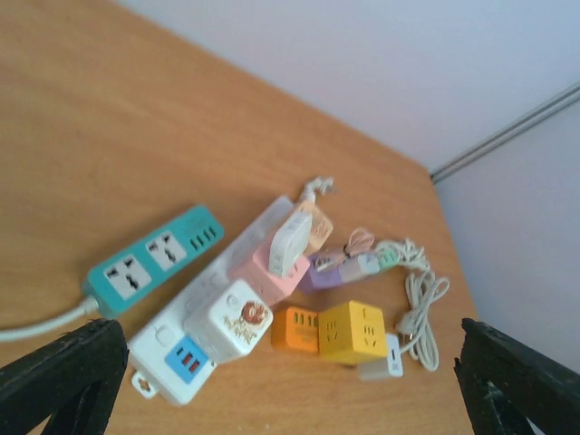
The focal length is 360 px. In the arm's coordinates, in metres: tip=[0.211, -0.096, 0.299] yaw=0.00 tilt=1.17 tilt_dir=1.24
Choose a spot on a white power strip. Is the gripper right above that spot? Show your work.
White power strip: at (154, 344)
Where the gripper would land: (73, 414)
Error right in the image ≈ 0.044 m
Error up in the image ≈ 0.058 m
Image right, in the arm's axes = (cos(yaw), sin(yaw)) = (cos(0.00), sin(0.00)) = (1.000, 0.000)
Image up, in the arm's axes = (-sin(yaw), cos(yaw)) = (0.000, 1.000)
Move = error right × image right + error up × image up = 0.044 × (1.000, 0.000) + 0.058 × (0.000, 1.000) = (0.044, 0.058) m
Goal = tip + move = (0.211, -0.096) + (0.044, 0.058) = (0.255, -0.038) m
Length of the move = √(0.044² + 0.058²) = 0.073 m
Lined up (within 0.02 m)? 0.073 ≥ 0.02, so no
